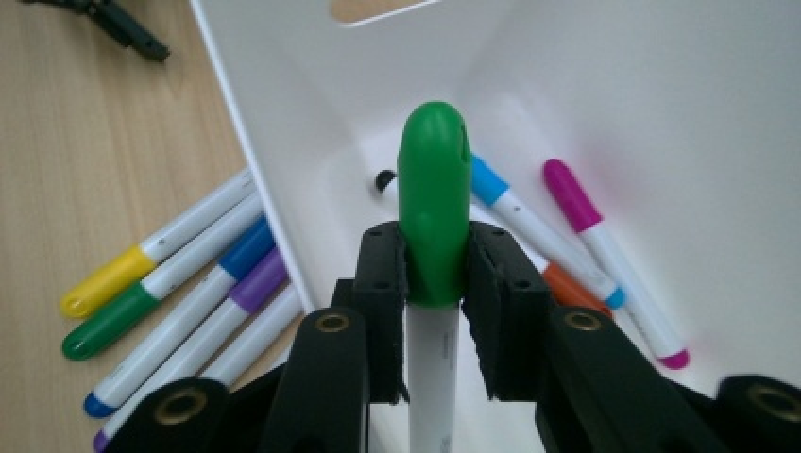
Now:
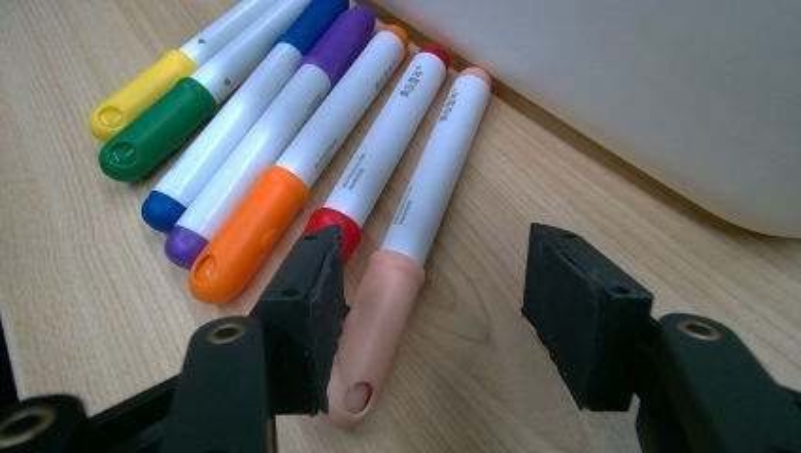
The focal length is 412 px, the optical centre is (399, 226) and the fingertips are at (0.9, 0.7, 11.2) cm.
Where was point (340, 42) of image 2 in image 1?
[264, 282]
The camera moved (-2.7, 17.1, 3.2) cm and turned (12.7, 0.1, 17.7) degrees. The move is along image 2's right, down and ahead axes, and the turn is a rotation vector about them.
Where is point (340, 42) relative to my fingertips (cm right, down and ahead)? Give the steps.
Same point in image 1: (264, 282)
Lens distortion: small
With the camera's turn undone = (264, 282) rotated by (-12.7, -0.1, -17.7) degrees = (294, 421)
Shift in y = 421 - 42 = 379 px
Pixels from centre = 421 - 226 = 195 px
Depth = (focal length * move down - pixels from centre * move ahead) / shift = (412 * 17.1 - 195 * 3.2) / 379 = (7045.2 - 624) / 379 = 6421.2 / 379 = 16.9 cm
Right of the camera = (x - centre x) * depth / focal length = (340 - 399) * 16.9 / 412 = -2.4 cm
Down from the camera = (y - centre y) * depth / focal length = (42 - 226) * 16.9 / 412 = -7.5 cm
From the fingertips = (right, down, depth) - fingertips = (-2.4, -7.5, 16.9) - (0.9, 0.7, 11.2) = (-3.3, -8.2, 5.7) cm
Between the fingers? no
